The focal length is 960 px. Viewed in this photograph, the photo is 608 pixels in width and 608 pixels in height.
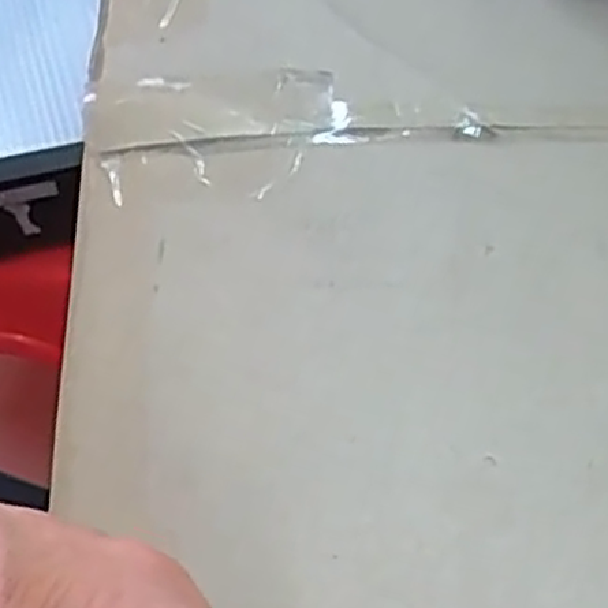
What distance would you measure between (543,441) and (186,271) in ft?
0.371

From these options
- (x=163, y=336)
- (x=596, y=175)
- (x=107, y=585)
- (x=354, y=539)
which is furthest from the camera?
(x=596, y=175)

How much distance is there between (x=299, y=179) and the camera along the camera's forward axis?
303mm

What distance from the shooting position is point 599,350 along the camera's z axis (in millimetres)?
266

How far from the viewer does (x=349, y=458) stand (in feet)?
0.817

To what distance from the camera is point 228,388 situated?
0.868 ft

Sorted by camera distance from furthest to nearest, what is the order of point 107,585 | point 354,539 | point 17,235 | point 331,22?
point 17,235, point 331,22, point 354,539, point 107,585

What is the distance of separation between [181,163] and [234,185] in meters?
0.020

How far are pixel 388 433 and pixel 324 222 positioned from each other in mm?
72

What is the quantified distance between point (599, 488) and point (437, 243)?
8.6 cm

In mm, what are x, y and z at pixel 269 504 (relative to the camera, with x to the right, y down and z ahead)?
(-9, 52, 245)

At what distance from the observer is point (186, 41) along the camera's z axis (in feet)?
1.108

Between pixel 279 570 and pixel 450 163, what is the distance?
14.1 cm

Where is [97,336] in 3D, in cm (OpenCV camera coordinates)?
(-6.0, 1.0, 27.9)

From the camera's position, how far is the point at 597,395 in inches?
10.17

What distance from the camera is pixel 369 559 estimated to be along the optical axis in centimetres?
23.4

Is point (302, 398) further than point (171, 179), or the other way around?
point (171, 179)

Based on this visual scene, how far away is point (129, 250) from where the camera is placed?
293 millimetres

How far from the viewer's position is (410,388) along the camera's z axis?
0.852 feet

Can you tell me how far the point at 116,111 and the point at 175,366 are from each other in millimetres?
102

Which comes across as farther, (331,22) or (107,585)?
(331,22)

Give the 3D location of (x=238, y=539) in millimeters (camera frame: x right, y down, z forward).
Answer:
(-17, 59, 239)

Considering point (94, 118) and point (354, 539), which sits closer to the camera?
point (354, 539)
